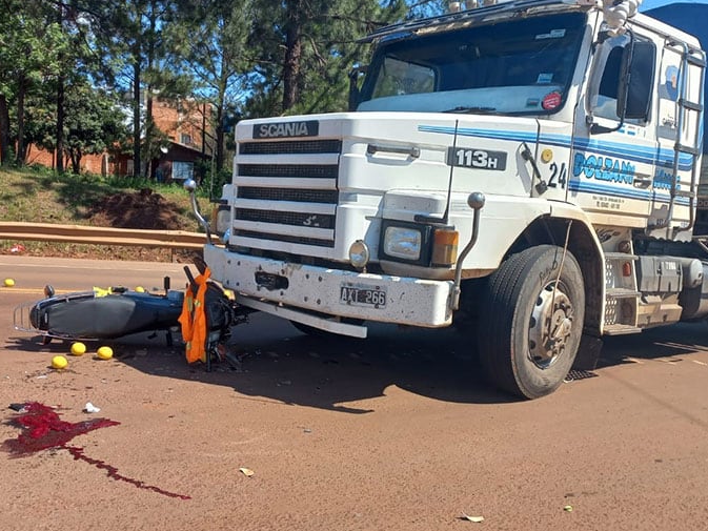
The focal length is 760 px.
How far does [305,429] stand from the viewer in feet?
15.7

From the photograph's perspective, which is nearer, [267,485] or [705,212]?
[267,485]

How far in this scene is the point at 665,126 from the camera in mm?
7132

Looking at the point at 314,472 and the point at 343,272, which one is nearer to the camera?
the point at 314,472

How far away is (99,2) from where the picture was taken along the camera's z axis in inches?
721

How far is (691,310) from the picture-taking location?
7.73 meters

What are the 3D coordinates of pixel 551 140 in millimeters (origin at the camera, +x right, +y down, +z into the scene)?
(1518, -960, 5868)

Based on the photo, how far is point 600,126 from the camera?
6.23 m

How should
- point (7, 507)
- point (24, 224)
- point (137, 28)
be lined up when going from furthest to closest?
point (137, 28), point (24, 224), point (7, 507)

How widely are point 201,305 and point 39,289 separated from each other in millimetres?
4807

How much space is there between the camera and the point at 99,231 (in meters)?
15.7

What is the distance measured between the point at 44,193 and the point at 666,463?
17.0m

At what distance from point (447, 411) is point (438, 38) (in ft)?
11.1

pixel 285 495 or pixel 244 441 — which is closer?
pixel 285 495

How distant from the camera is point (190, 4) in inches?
704

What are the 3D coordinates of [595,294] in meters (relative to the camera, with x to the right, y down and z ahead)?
(1.99, 0.24, 6.27)

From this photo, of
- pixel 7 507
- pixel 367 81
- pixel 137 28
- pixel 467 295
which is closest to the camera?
pixel 7 507

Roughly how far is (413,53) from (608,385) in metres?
3.43

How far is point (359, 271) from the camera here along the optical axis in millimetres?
5223

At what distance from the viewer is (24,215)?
17.5 meters

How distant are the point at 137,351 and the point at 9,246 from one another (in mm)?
10280

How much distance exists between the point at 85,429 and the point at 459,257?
101 inches

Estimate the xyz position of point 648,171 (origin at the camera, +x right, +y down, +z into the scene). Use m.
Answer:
(2.70, -0.86, 7.01)
